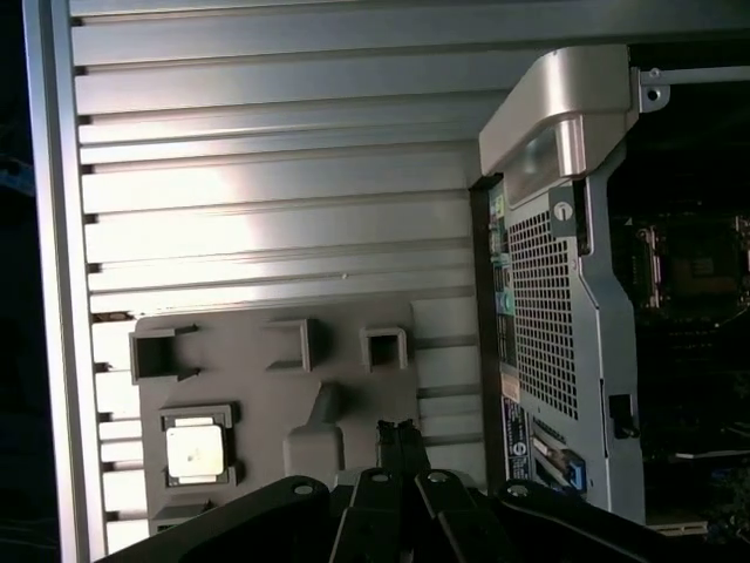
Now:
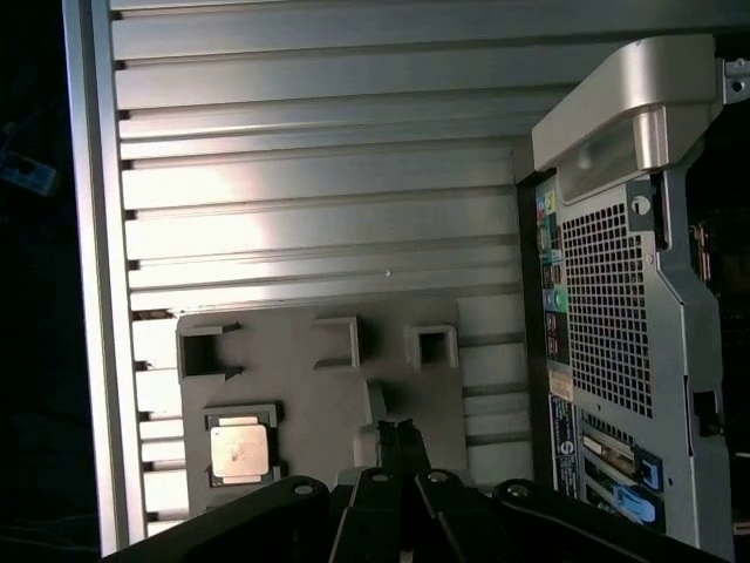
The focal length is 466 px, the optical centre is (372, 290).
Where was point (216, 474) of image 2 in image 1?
[172, 474]
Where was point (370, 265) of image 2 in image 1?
[327, 268]
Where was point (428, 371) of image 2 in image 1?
[381, 373]
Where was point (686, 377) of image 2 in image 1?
[601, 380]
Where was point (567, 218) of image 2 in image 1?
[512, 222]
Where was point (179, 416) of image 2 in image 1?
[138, 417]
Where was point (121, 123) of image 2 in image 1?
[81, 128]
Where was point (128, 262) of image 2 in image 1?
[88, 265]
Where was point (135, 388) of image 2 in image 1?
[95, 390]
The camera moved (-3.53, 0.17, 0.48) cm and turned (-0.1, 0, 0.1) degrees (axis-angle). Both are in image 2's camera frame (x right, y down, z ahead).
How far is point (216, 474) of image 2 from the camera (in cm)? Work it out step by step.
In image 1: (172, 474)
Lens distortion: small
Without the rotation = (172, 474) rotated by (0.1, 0, -0.1) degrees = (172, 473)
Parallax in x = 172 − 216 = -44 px
Pixels from centre = 172 − 372 = -200 px
Depth = (focal length × move right − pixels from centre × move ahead) / parallax = (466 × (-3.53) − (-200) × 0.48) / (-44) = (-1644.98 − (-96)) / (-44) = -1548.98 / (-44) = 35.2 cm
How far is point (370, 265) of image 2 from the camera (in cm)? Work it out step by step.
In image 1: (327, 268)
Lens distortion: small
Without the rotation = (327, 268) rotated by (0.1, 0, -0.1) degrees = (327, 267)
Parallax in x = 327 − 370 = -43 px
Pixels from centre = 327 − 372 = -45 px
Depth = (focal length × move right − pixels from centre × move ahead) / parallax = (466 × (-3.53) − (-45) × 0.48) / (-43) = (-1644.98 − (-21.6)) / (-43) = -1623.38 / (-43) = 37.8 cm
